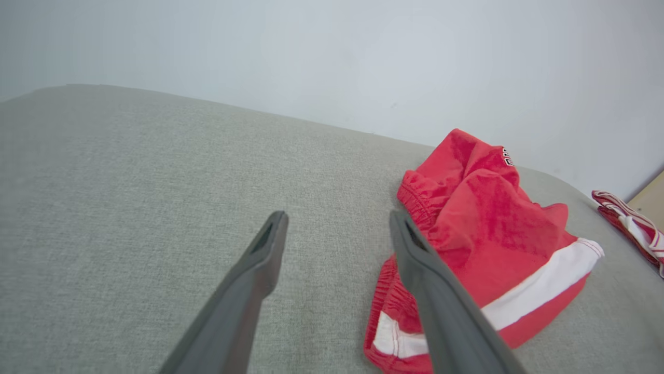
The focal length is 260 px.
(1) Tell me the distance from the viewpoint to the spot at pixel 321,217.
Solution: 0.22 meters
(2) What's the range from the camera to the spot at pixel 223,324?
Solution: 0.06 meters
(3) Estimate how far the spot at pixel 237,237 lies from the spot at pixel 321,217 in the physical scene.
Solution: 0.07 meters
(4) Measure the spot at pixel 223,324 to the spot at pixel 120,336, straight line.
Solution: 0.12 meters
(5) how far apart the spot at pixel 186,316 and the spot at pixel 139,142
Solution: 0.19 meters
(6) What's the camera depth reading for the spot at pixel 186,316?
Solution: 0.14 meters
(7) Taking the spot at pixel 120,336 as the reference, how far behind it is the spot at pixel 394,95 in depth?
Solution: 0.54 meters
